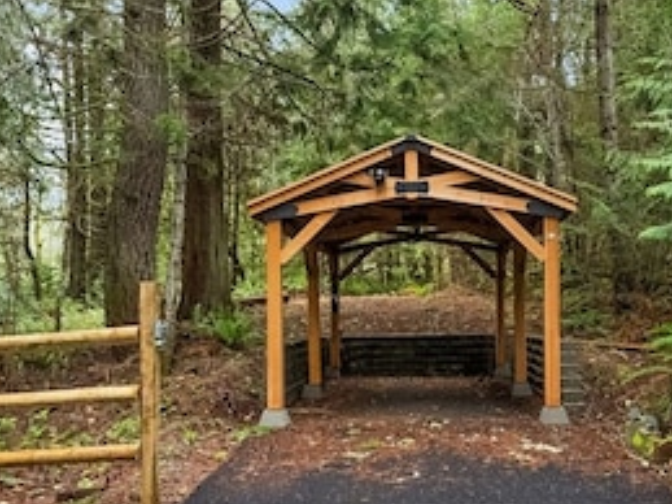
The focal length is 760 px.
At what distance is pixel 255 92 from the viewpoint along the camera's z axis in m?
9.80

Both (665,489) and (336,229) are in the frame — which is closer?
(665,489)

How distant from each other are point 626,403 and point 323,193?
368 centimetres

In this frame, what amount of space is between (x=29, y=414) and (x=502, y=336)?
5976 millimetres

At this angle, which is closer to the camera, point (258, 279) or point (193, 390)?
point (193, 390)

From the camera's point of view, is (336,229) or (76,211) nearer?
(336,229)

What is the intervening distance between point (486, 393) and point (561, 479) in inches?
166

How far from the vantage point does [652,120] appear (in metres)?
5.40

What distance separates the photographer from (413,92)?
9.38 m

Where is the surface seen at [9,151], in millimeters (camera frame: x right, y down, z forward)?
(-2964, -882, 7515)

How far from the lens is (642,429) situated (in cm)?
605

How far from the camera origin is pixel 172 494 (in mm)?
5070

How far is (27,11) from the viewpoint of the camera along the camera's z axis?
6.99m

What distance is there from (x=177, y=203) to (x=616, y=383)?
558 cm

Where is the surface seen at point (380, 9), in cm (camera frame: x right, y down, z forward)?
(55, -273, 900)

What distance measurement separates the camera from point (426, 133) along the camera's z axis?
398 inches

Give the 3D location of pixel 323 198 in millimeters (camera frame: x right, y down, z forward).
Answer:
(-94, -499, 7648)

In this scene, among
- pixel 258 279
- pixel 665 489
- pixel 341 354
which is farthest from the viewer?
pixel 258 279

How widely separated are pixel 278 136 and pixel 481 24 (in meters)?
7.04

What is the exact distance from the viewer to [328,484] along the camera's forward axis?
5.15 m

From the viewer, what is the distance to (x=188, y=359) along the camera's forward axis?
9.29 meters

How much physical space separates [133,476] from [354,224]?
4.78 m

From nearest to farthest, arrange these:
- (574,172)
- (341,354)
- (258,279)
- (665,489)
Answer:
(665,489)
(341,354)
(574,172)
(258,279)
